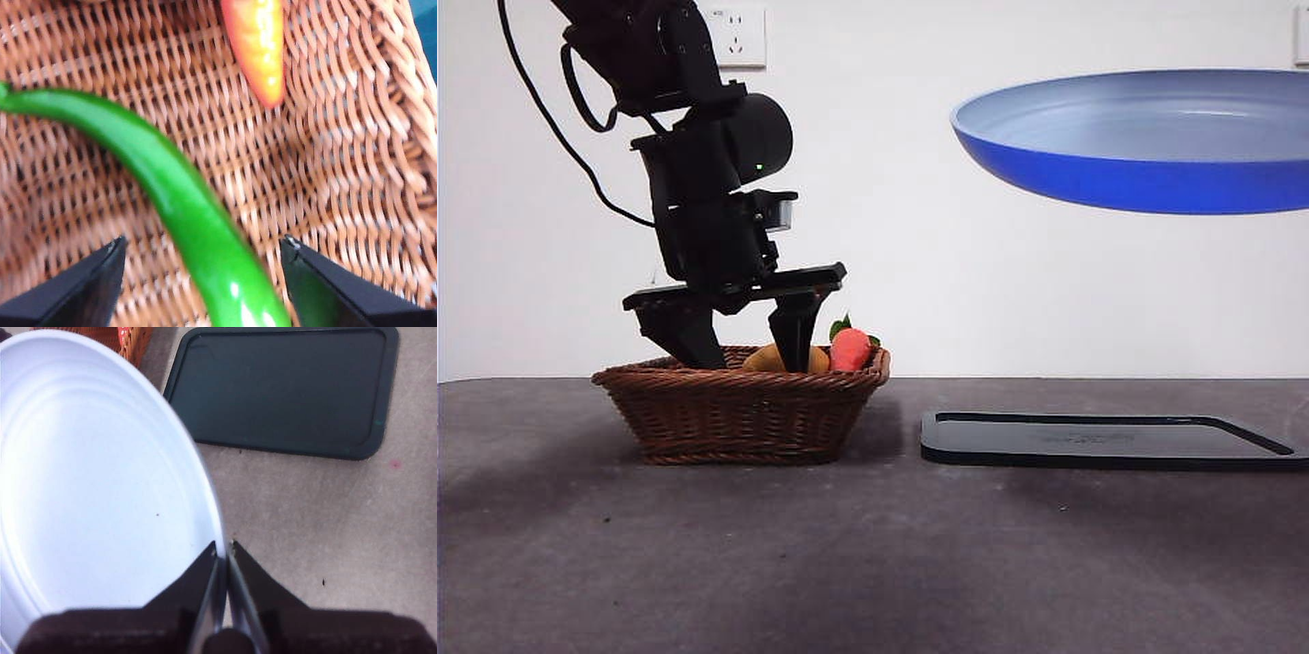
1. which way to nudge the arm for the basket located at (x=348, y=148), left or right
Right
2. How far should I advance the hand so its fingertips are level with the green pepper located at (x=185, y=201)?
0.018 meters
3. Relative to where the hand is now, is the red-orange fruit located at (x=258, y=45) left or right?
Right
